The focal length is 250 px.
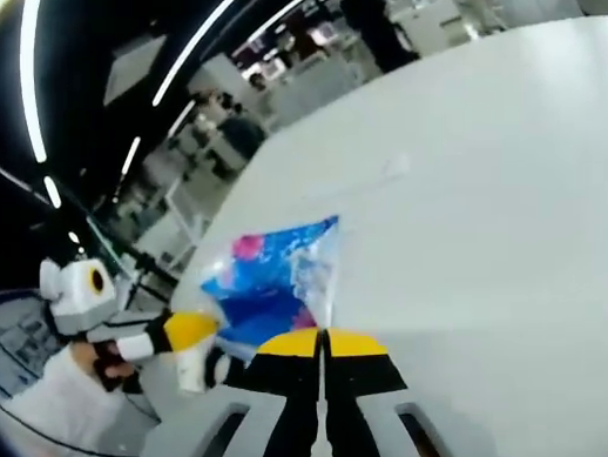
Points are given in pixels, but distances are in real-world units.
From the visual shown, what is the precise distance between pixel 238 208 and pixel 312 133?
354mm

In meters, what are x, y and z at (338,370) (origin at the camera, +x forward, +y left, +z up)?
(0.072, -0.011, -0.047)

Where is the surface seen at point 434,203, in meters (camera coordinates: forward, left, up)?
(0.304, -0.178, 0.032)

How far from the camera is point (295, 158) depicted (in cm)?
74.9

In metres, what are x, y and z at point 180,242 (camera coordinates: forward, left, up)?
(1.988, 1.085, -0.132)

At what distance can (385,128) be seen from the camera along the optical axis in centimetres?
50.9

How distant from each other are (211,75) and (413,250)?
4.919 m

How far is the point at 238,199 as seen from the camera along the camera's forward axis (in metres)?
0.860

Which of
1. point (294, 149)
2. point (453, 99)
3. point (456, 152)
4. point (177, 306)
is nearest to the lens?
point (456, 152)

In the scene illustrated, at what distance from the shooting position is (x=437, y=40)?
1883mm

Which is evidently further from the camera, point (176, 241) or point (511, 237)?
point (176, 241)

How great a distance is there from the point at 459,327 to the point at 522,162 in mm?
235

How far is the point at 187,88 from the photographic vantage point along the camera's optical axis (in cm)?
380.7

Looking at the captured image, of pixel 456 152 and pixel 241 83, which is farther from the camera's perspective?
pixel 241 83

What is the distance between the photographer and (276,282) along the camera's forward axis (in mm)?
178

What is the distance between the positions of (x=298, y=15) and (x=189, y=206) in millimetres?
2697

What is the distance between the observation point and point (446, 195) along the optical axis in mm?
297

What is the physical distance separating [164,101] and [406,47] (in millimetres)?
4222

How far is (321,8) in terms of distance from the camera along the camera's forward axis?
7.127 feet

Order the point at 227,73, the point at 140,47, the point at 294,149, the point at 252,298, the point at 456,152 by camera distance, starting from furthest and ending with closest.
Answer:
the point at 227,73, the point at 140,47, the point at 294,149, the point at 456,152, the point at 252,298

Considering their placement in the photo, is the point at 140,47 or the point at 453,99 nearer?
the point at 453,99

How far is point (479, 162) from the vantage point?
11.17 inches

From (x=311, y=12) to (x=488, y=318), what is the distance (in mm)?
3450
